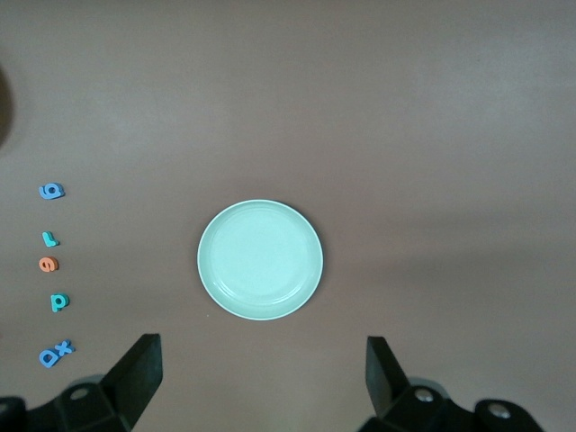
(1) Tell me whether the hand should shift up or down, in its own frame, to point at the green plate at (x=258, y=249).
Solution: Down
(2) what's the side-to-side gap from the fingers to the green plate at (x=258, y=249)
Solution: Left 1.4 in
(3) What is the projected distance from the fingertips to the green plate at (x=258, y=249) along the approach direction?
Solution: 15.9 in
